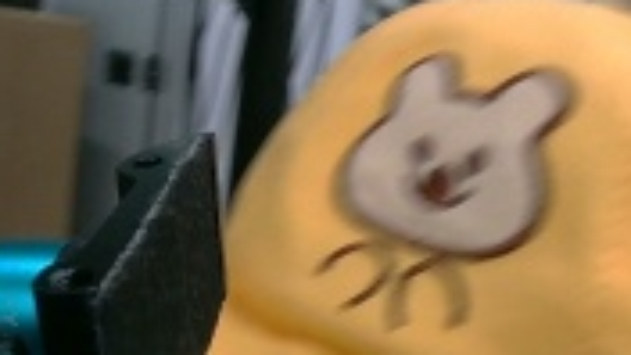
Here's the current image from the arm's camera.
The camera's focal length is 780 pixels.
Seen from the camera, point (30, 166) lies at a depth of 1.907 m.
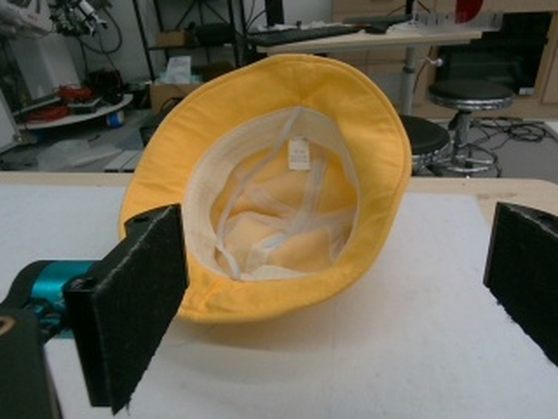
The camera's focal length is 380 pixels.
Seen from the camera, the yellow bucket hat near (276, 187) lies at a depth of 0.341 m.
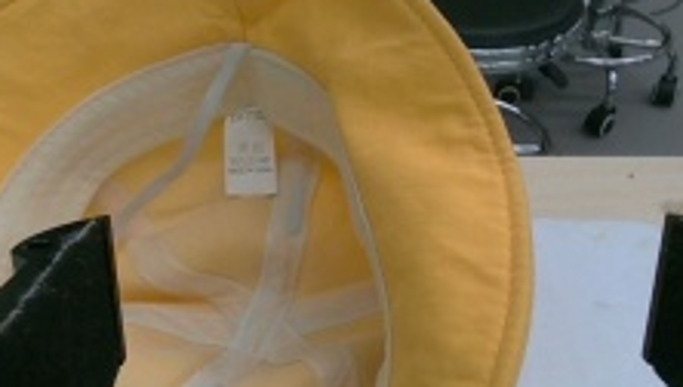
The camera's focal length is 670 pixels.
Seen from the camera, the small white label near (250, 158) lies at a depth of 0.250 m.
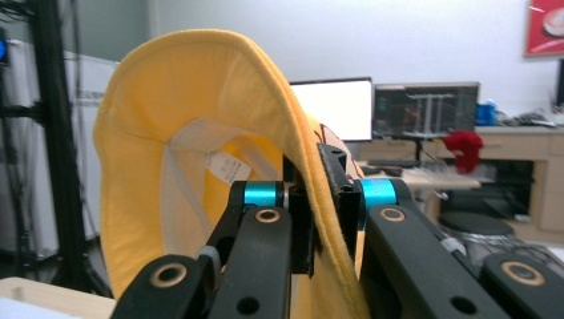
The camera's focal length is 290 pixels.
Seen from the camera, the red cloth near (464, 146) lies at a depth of 1.312 m.
